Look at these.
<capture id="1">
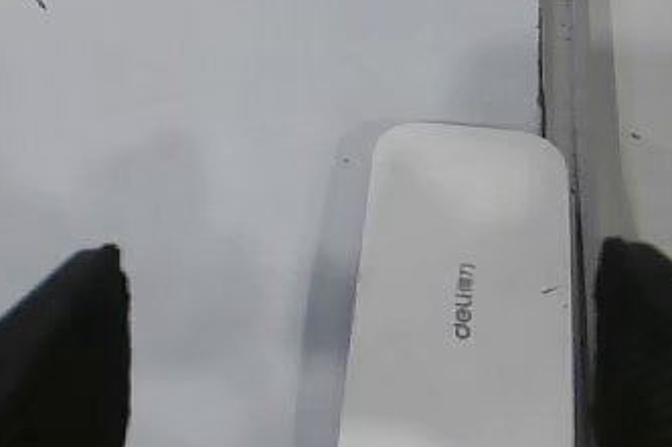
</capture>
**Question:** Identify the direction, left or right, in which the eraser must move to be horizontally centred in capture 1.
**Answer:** left

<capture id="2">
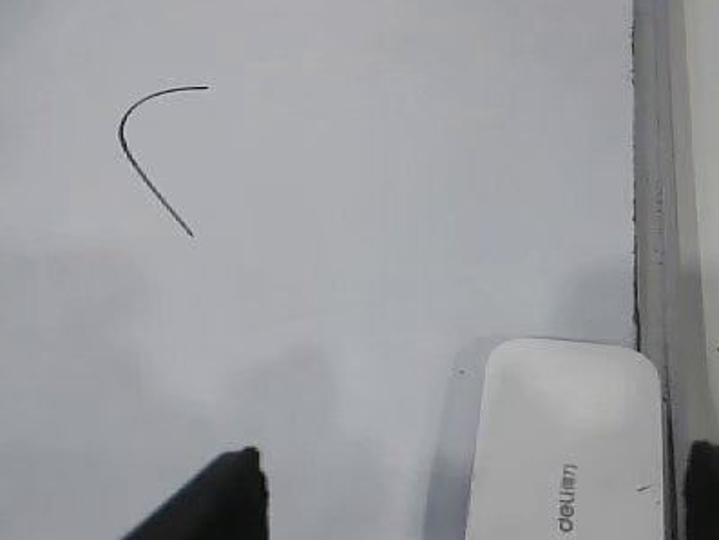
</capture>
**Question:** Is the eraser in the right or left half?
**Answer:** right

